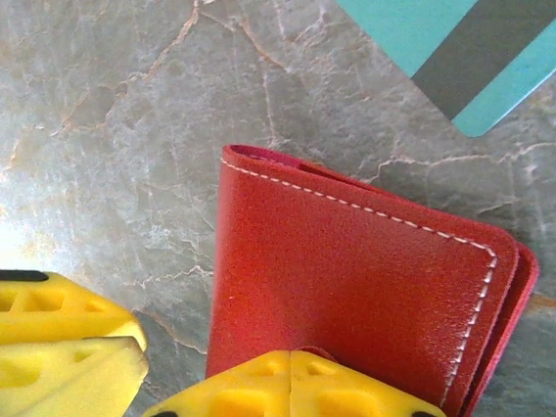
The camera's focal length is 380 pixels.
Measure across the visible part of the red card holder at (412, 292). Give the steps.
True size ≈ 7.4 cm
Opposite edges: (216, 255), (506, 341)
Size in the image = √((506 - 216)² + (341 - 255)²) = 302 px
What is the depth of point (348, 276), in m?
0.084
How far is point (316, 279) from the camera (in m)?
0.090
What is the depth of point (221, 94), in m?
0.118
